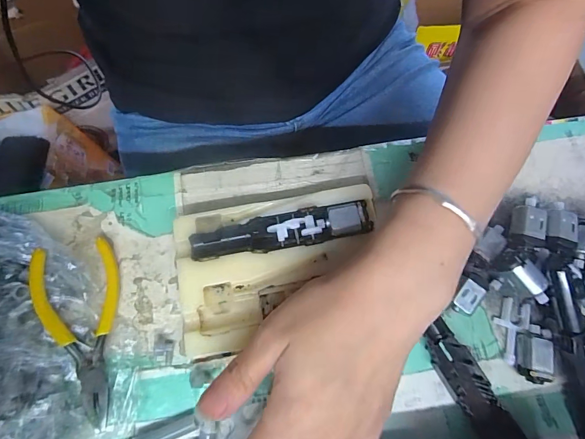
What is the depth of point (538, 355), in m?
0.217
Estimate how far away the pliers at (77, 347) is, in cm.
22.4
